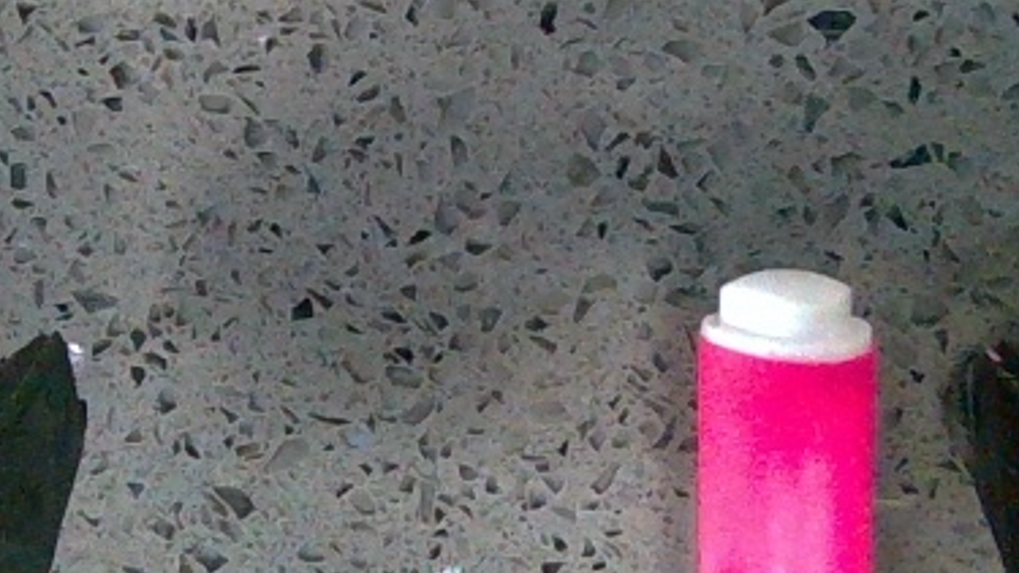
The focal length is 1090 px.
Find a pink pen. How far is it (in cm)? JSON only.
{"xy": [783, 357], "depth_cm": 9.3}
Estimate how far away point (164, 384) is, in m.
0.114
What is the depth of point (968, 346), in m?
0.101
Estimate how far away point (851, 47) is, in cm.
10.1
